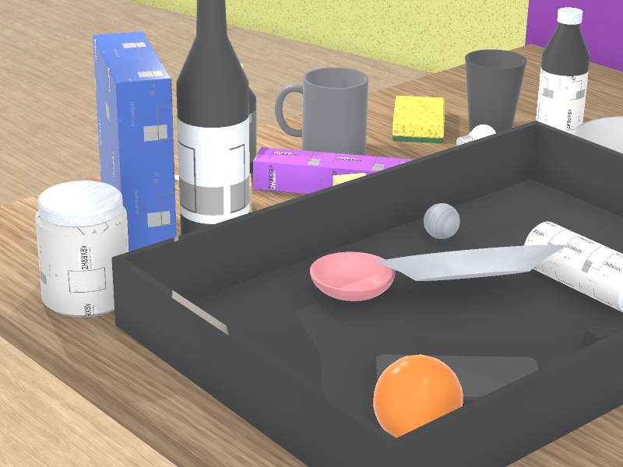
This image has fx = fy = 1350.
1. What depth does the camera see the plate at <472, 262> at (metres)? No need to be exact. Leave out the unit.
1.3
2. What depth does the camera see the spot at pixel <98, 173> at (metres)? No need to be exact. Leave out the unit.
3.7
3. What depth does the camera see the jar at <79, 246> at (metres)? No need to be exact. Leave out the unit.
1.3
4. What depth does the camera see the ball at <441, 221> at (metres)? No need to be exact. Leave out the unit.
1.5
